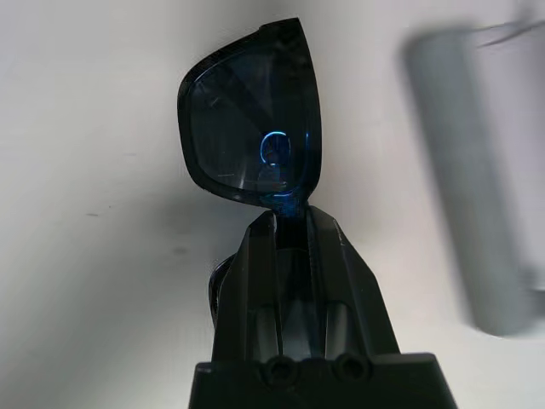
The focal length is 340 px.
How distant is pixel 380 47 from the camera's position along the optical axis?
180 mm

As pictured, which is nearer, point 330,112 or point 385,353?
point 385,353

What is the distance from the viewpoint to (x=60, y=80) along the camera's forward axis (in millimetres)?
138

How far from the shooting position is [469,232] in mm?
167

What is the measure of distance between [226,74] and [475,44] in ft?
0.542

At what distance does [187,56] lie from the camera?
0.153 meters

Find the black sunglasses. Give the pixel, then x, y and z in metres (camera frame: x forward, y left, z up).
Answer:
(251, 118), at (0.121, 0.006, 0.030)

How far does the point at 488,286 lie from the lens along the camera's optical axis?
16.4cm

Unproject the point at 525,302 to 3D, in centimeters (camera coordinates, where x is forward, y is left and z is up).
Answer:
(15.9, -12.3, -4.7)

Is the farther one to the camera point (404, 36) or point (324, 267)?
point (404, 36)

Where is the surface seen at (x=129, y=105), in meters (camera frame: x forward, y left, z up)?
(0.145, 0.059, 0.043)

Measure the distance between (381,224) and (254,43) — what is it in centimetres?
10.9

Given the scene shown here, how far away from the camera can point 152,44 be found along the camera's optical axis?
0.488ft

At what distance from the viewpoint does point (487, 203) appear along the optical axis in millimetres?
161

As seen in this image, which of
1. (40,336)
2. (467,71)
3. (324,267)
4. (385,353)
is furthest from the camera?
(467,71)

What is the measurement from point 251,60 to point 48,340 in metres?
0.132

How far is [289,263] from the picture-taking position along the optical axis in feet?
0.389

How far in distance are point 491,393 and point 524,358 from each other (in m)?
0.030
